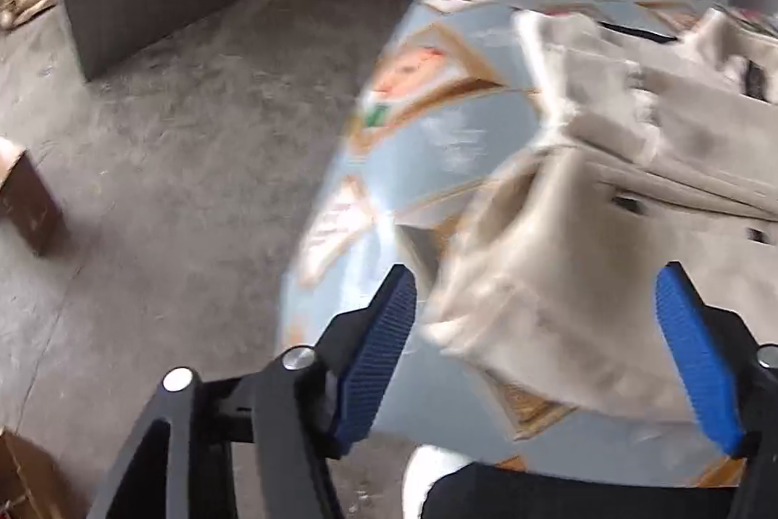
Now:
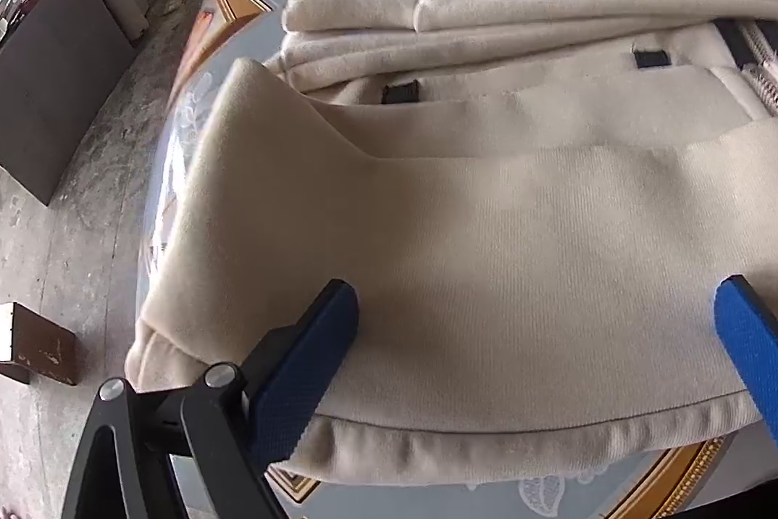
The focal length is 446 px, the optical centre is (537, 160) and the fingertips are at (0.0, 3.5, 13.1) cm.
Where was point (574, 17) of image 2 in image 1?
[728, 197]
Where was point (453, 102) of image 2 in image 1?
[662, 224]
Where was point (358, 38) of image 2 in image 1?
[609, 157]
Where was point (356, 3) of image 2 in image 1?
[614, 133]
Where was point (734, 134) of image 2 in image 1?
out of view
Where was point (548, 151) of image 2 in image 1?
[714, 269]
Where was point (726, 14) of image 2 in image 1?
out of view
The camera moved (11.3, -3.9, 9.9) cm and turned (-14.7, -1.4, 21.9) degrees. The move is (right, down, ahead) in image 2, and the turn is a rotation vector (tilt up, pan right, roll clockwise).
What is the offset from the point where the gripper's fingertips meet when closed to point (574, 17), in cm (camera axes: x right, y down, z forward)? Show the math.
Match in image 1: (728, 197)
Lens distortion: too large to triangulate
Depth by eye ≈ 18.7 cm
Right of the camera ≈ 1.6 cm
Down from the camera ≈ -6.3 cm
From the fingertips = (right, down, depth) - fingertips = (1.6, -6.3, 18.7) - (0.0, 3.5, 13.1) = (1.6, -9.8, 5.6) cm
Between the fingers? no
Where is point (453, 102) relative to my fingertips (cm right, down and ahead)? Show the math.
Match in image 1: (662, 224)
Lens distortion: small
With the camera's turn undone = (662, 224) rotated by (14.7, 1.4, -21.9) degrees = (668, 57)
Parallax in x = 668 - 453 = 215 px
Pixels from centre = 668 - 537 = 131 px
Depth = (focal length · move right - pixels from centre · move ahead) / parallax = (446 · 11.3 - 131 · 9.9) / 215 = (5039.8 - 1296.9) / 215 = 3742.9 / 215 = 17.4 cm
Right of the camera = (x - centre x) · depth / focal length = (453 - 537) · 17.4 / 446 = -3.3 cm
Down from the camera = (y - centre y) · depth / focal length = (102 - 160) · 17.4 / 446 = -2.3 cm
From the fingertips = (right, down, depth) - fingertips = (-3.3, -2.3, 17.4) - (0.0, 3.5, 13.1) = (-3.3, -5.8, 4.3) cm
Between the fingers? no
